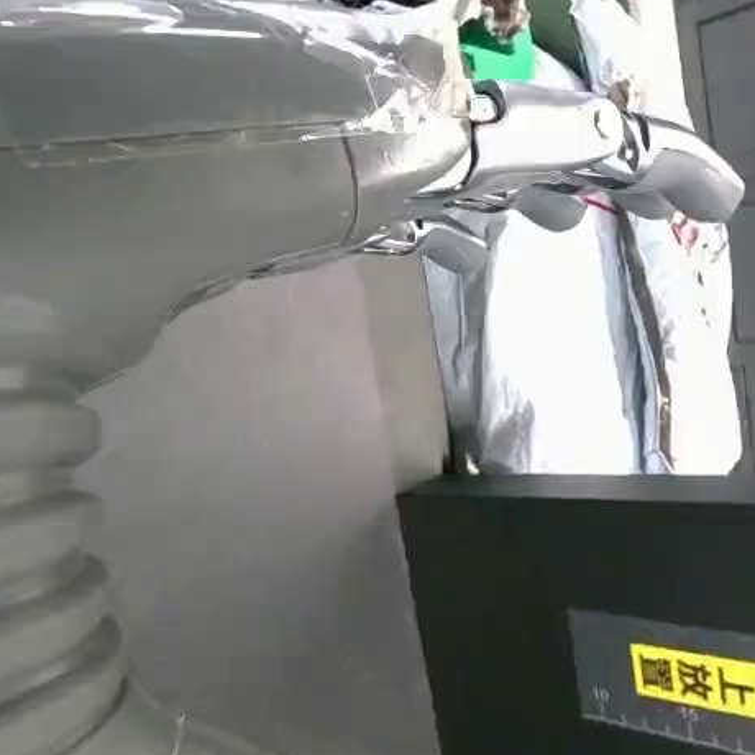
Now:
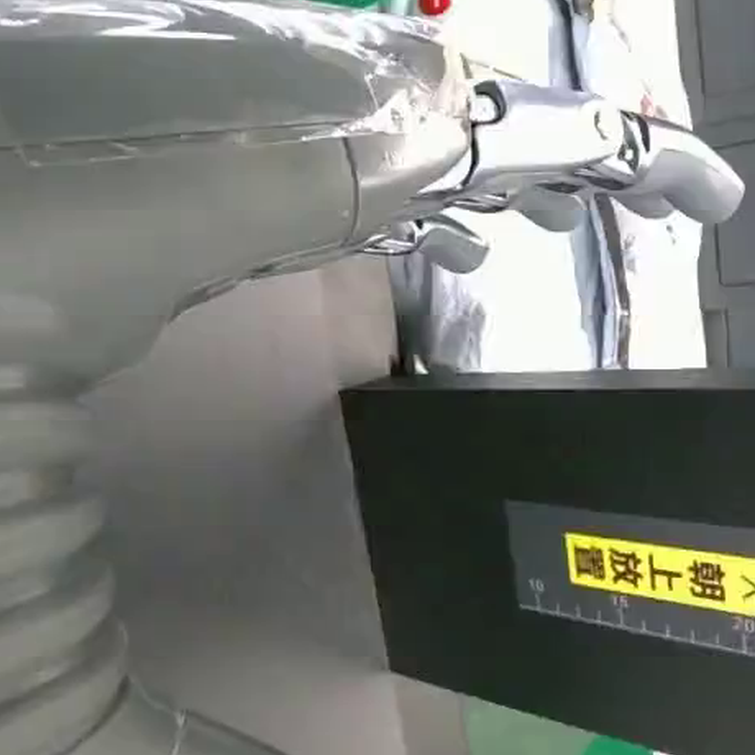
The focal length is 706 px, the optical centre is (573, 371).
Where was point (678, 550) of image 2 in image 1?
[750, 664]
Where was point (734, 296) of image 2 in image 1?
[752, 352]
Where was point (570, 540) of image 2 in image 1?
[636, 651]
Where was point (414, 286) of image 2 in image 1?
[464, 386]
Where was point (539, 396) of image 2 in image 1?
[602, 506]
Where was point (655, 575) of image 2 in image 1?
[726, 688]
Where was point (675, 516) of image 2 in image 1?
[746, 630]
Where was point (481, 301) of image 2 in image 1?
[530, 399]
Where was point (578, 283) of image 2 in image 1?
[619, 372]
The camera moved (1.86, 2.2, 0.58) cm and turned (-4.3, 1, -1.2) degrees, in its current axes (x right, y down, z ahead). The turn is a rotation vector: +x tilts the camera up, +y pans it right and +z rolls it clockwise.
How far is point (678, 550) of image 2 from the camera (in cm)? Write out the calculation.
In image 1: (750, 664)
Lens distortion: small
With the camera's turn undone = (750, 664) rotated by (4.3, -1, 1.2) degrees = (727, 606)
Disparity in y = 606 - 550 = 56 px
Pixels from centre = 606 - 371 = 235 px
Depth = (focal length * move down - pixels from centre * move ahead) / disparity = (706 * 2.2 - 235 * 0.58) / 56 = (1553.2 - 136.3) / 56 = 1416.9 / 56 = 25.3 cm
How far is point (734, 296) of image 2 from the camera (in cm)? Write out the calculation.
In image 1: (752, 352)
Lens distortion: small
With the camera's turn undone = (752, 352) rotated by (4.3, -1, 1.2) degrees = (741, 303)
Disparity in x = 741 - 734 = 7 px, too small to triangulate
Estimated depth ≈ 227.3 cm
